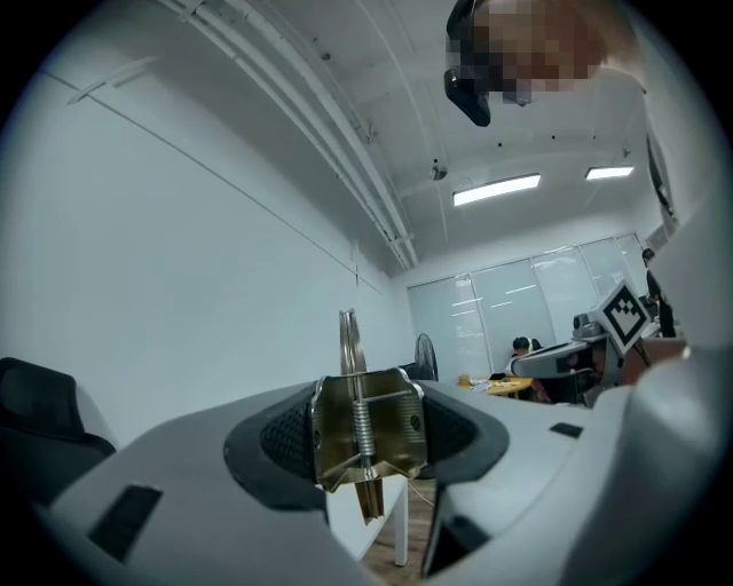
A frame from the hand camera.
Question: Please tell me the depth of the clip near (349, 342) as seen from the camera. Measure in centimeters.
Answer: The clip near (349, 342) sits about 12.0 centimeters away.

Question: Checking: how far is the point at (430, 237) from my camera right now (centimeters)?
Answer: Depth: 286.2 centimeters.

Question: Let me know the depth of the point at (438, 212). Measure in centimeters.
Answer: Its depth is about 271.5 centimeters.

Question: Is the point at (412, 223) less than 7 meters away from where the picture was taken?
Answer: yes

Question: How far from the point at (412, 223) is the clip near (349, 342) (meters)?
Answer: About 3.257 meters, straight-line.

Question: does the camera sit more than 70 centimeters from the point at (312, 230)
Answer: yes

